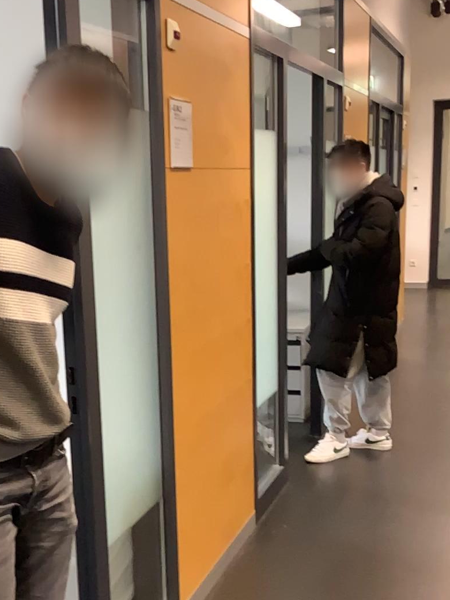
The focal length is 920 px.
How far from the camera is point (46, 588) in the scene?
1.95 metres

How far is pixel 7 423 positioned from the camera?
5.89 ft

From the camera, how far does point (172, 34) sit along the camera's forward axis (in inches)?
124

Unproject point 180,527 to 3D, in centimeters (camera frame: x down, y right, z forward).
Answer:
(81, -16, 323)

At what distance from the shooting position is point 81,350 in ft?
7.47

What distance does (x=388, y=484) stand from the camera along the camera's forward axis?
183 inches

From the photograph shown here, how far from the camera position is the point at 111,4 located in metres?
3.09

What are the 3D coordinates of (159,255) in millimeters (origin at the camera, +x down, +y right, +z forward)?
(-140, -209, 2929)

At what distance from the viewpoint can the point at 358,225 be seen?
4948mm

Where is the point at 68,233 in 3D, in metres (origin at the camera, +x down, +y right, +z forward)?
(-0.13, -0.32, 1.86)

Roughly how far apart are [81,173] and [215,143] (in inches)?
64.1

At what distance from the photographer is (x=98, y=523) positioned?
2433 mm

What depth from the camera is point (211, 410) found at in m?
3.45
